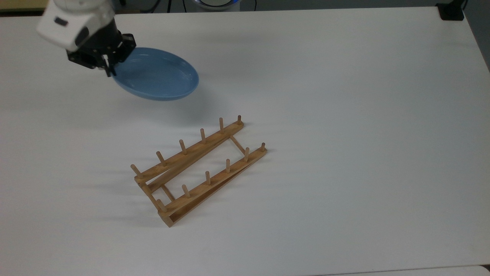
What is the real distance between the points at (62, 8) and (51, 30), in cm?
3.7
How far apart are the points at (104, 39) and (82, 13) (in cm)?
7.7
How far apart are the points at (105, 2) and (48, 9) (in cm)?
8.4
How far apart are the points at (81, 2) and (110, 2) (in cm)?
5.3
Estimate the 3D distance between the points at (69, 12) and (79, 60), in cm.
14.7
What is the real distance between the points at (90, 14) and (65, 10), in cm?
3.6
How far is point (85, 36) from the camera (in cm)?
53.8
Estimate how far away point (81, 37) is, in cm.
52.9
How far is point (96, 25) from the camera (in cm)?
54.2
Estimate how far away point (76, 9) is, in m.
0.510
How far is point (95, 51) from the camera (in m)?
0.633
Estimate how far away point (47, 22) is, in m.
0.513
